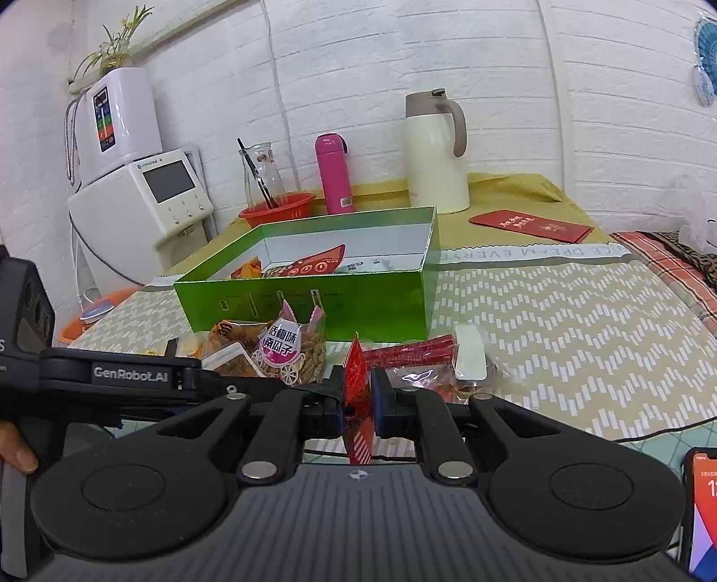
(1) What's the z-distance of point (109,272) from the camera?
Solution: 82.2 cm from the camera.
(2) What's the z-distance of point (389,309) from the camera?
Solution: 28.0 cm from the camera.
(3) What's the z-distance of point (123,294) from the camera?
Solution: 78.8 cm from the camera.
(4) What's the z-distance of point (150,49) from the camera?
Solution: 67.7 cm from the camera.
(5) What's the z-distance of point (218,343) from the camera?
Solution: 26.4 cm from the camera.
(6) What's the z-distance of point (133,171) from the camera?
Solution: 64.8 cm from the camera.
